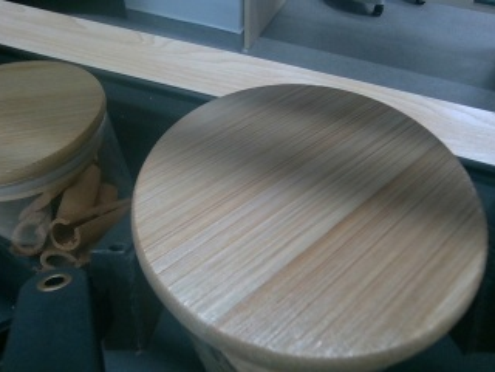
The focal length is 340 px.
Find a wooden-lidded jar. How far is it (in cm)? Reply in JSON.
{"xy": [23, 141], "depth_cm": 10.0}
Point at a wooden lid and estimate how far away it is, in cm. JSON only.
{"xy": [311, 230], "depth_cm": 6.9}
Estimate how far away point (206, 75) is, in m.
0.288
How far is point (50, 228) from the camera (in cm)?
11.2
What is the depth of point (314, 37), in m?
1.592
